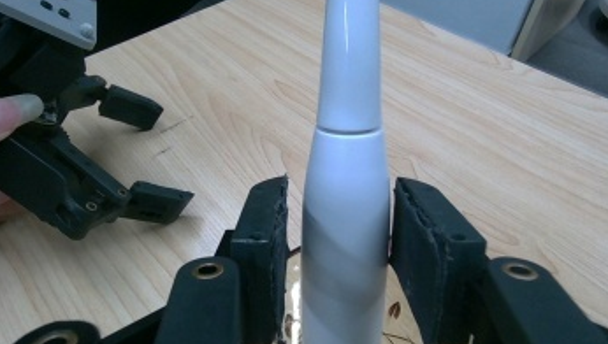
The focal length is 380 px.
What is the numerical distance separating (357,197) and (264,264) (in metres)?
0.026

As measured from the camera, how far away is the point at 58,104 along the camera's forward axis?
0.699 ft

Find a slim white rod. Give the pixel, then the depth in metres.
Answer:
[347, 150], 0.084 metres

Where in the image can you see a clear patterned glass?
(394, 323)

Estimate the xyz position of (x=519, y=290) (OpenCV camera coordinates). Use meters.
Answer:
(0.035, 0.019, 0.061)

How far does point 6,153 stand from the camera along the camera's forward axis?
0.588ft

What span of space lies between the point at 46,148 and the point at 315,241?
16.9 centimetres

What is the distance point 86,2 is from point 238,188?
134 millimetres

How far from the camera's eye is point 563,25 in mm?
1482

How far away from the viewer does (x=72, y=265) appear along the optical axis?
0.226 metres

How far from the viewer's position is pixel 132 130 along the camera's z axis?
0.995 ft

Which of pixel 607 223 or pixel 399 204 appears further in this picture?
pixel 607 223

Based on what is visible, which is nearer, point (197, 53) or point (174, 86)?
point (174, 86)

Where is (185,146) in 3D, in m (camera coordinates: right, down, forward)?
(-0.089, -0.019, 0.290)

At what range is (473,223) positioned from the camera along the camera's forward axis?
23.9 cm

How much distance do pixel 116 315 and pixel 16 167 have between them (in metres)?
0.090

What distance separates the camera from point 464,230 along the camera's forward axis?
73 millimetres

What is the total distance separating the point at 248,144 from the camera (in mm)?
289

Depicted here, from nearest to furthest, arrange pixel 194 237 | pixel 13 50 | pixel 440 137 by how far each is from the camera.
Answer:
pixel 13 50
pixel 194 237
pixel 440 137
